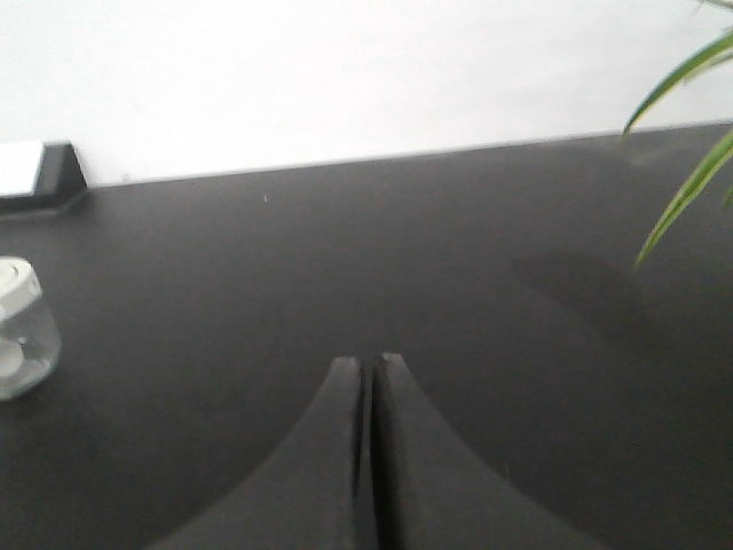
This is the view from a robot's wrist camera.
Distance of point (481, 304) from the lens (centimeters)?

46.4 cm

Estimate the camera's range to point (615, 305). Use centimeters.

44.5 cm

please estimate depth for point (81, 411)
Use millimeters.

392 mm

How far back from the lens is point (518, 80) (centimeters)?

80.8 cm

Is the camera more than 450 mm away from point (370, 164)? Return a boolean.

True

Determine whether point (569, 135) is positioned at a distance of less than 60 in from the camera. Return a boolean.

True

